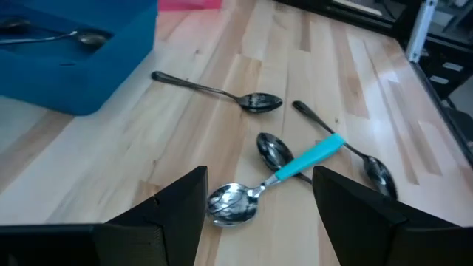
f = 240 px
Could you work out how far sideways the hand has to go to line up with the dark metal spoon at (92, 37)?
Left: 20.4 centimeters
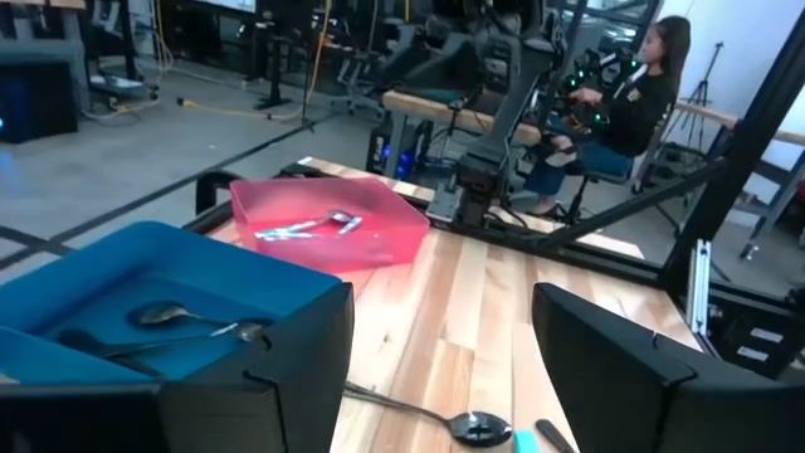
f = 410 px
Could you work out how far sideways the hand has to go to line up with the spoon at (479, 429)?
Right: 5.5 centimeters
